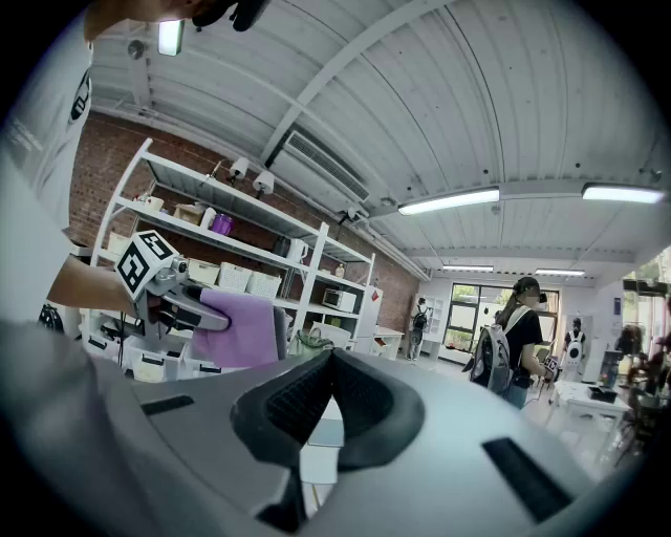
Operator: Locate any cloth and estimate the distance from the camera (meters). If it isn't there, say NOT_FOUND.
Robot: (239, 329), 0.21 m
